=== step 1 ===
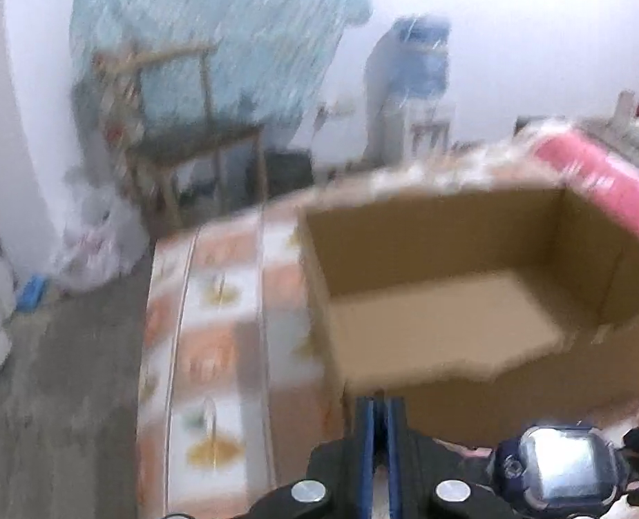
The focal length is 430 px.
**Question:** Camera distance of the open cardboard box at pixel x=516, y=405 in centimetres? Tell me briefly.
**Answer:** That's 24.3 cm.

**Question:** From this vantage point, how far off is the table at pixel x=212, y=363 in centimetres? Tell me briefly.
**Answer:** Close to 39.1 cm.

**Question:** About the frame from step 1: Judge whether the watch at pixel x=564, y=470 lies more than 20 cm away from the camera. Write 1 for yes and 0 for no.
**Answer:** 0

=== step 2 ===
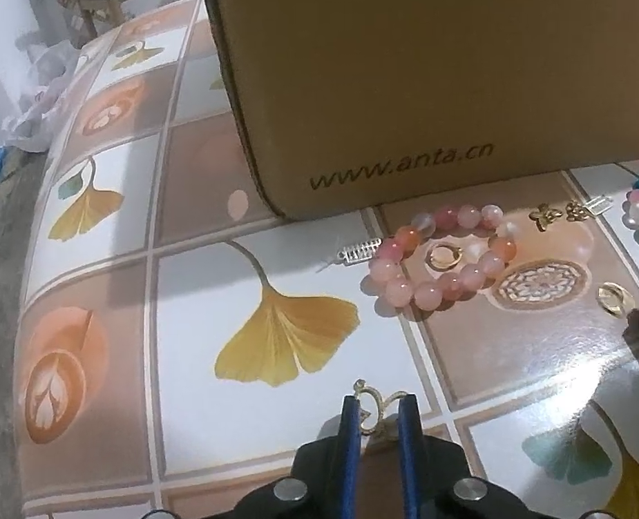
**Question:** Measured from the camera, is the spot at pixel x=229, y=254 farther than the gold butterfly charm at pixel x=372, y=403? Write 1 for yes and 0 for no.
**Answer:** 1

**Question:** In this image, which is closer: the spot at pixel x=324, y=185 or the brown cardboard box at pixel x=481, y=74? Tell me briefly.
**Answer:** The brown cardboard box at pixel x=481, y=74, it seems.

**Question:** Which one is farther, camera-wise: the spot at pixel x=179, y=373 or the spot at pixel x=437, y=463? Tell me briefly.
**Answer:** The spot at pixel x=179, y=373 is the more distant one.

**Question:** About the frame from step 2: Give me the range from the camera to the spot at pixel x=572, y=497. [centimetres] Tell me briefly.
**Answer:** About 9.9 cm from the camera.

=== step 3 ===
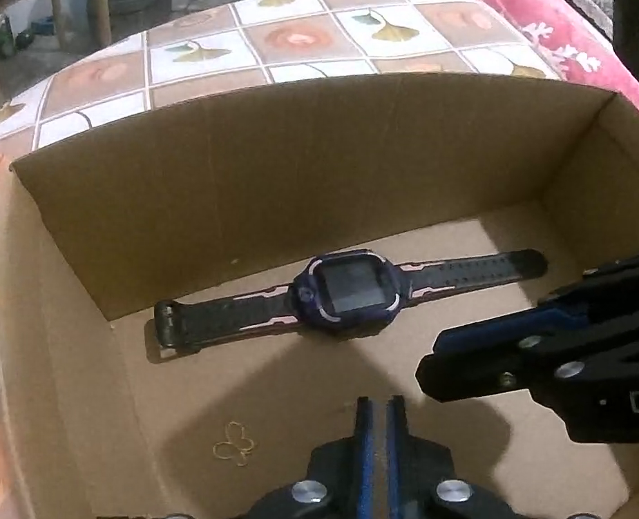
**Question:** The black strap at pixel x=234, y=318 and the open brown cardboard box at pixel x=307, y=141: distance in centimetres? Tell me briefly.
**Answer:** ~9.0 cm

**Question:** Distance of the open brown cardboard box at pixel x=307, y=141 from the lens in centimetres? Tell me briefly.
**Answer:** That's 16.4 cm.

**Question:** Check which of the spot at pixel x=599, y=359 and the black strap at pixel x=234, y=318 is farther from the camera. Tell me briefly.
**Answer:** It's the black strap at pixel x=234, y=318.

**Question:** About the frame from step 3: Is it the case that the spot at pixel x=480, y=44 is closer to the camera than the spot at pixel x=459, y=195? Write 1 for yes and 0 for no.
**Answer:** 0

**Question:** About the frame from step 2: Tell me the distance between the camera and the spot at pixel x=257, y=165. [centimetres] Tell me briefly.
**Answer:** Around 15.3 cm.

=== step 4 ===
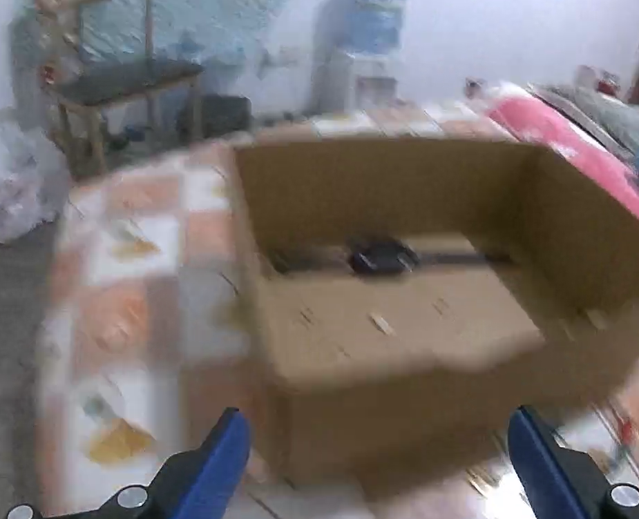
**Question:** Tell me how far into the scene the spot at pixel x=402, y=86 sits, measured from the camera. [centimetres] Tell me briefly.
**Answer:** That's 203.3 cm.

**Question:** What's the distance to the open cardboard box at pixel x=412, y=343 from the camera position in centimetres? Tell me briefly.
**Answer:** 30.8 cm.

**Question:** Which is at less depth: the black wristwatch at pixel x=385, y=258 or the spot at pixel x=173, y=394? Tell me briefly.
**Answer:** Going with the spot at pixel x=173, y=394.

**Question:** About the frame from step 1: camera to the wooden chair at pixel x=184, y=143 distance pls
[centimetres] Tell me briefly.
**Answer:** Approximately 132.8 cm.

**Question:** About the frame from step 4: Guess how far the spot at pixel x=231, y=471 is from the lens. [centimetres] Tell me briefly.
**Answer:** Looks like 9.4 cm.

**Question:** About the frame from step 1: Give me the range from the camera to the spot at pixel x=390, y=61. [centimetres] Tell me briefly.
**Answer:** Around 193.1 cm.

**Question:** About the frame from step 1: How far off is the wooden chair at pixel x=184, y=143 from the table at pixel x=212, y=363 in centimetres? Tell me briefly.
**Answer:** I'd say 111.1 cm.

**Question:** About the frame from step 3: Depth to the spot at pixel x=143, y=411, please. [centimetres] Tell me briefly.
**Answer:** The depth is 17.7 cm.

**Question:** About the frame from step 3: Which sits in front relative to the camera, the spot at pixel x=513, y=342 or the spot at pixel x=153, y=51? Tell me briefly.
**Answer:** the spot at pixel x=513, y=342

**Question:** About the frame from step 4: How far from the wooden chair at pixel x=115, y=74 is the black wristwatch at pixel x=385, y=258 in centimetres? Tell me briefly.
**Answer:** That's roughly 126.9 cm.

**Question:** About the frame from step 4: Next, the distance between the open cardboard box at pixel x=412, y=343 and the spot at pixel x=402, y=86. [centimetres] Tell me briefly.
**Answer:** Around 200.3 cm, point to point.

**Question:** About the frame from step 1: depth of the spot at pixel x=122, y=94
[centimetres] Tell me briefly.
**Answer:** It's roughly 157.8 cm from the lens.

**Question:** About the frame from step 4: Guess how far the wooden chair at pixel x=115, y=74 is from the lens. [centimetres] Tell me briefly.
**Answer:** Around 119.0 cm.

